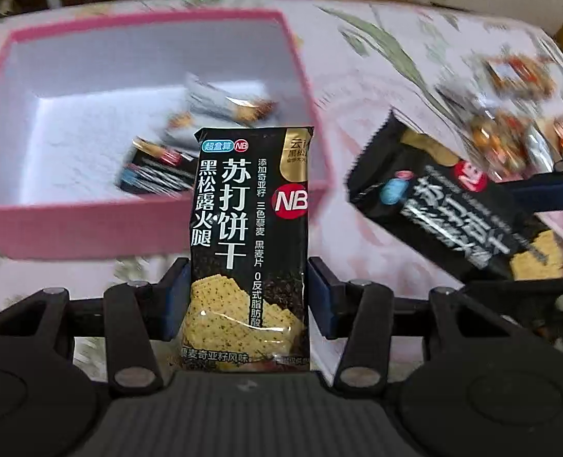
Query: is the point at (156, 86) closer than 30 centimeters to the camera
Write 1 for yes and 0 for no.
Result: 0
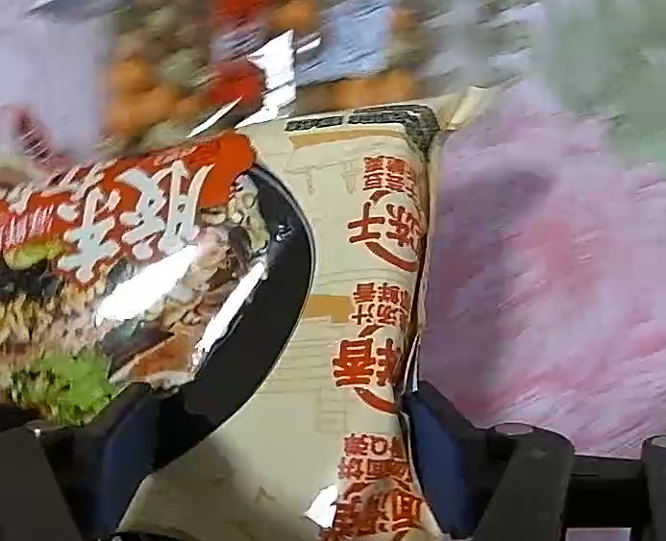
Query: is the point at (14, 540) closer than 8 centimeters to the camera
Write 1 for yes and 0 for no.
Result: 1
